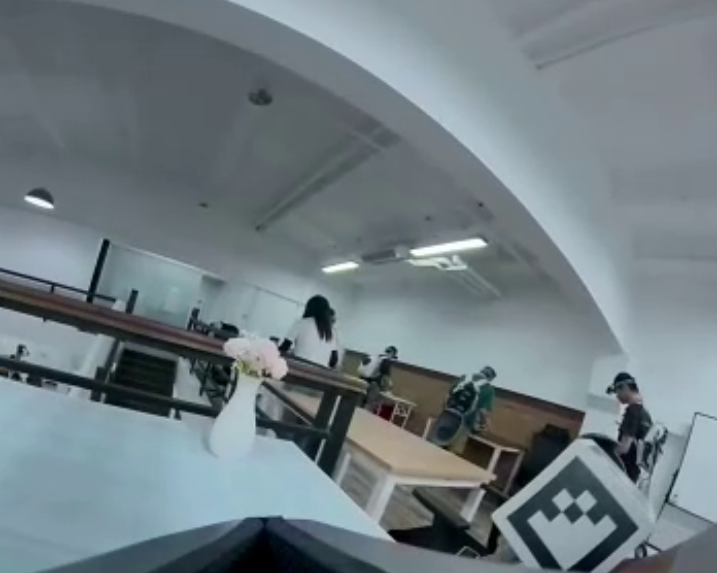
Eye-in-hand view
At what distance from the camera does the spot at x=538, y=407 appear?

Roughly 3.98 m

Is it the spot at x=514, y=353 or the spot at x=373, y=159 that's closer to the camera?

The spot at x=373, y=159

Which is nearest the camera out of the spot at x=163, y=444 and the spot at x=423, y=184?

The spot at x=163, y=444

